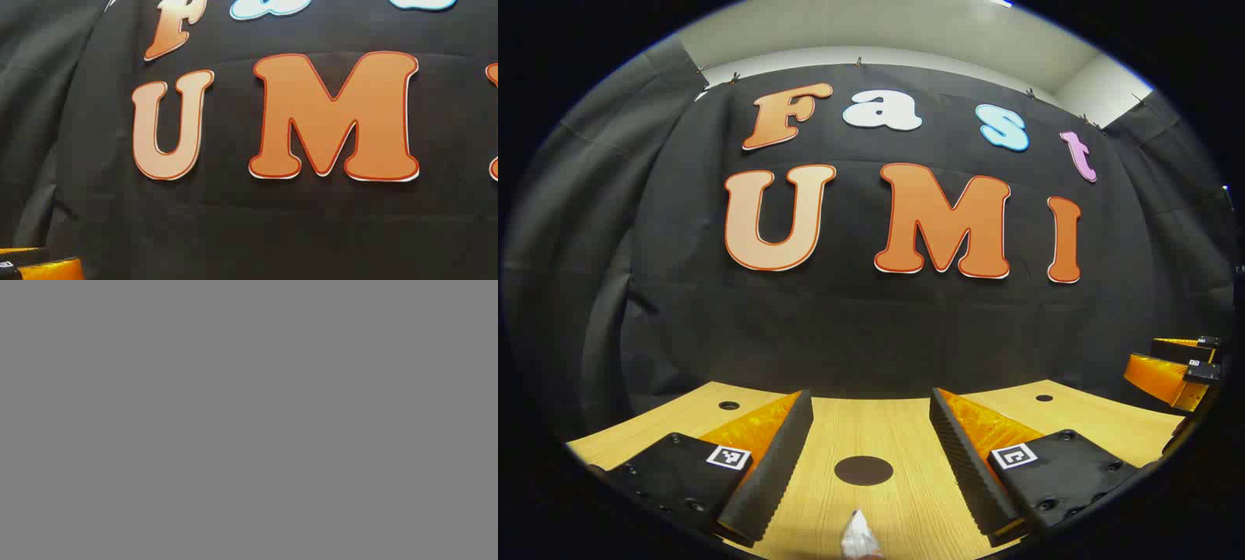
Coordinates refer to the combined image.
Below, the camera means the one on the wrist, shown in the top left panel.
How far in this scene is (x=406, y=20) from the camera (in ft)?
1.988

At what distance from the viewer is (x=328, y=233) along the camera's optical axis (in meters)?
0.604

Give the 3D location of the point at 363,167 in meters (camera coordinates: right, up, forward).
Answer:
(0.236, -0.061, 0.586)

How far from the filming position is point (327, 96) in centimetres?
64.3

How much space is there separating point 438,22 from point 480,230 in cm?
56.5

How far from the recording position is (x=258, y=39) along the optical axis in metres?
0.766

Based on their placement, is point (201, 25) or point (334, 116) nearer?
point (334, 116)

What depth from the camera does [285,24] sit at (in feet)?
2.439

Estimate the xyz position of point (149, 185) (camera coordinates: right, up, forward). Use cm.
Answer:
(-30.7, -13.9, 86.5)

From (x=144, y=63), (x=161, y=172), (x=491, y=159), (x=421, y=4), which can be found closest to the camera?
(x=491, y=159)

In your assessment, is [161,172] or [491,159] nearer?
[491,159]

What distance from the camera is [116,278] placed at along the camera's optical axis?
836 millimetres

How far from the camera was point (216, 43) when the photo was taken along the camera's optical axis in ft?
2.714

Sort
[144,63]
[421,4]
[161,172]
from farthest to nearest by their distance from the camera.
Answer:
[144,63] > [161,172] > [421,4]

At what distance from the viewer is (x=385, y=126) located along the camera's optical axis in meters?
0.578

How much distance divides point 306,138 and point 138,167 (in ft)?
1.733

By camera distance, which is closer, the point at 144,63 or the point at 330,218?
the point at 330,218

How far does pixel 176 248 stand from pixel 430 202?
674 mm

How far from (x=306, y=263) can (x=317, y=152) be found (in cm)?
28.9

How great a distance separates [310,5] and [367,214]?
620mm

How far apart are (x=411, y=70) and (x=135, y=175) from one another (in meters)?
0.829

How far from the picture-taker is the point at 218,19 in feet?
2.796

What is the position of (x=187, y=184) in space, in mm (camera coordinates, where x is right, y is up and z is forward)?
(-168, -127, 788)
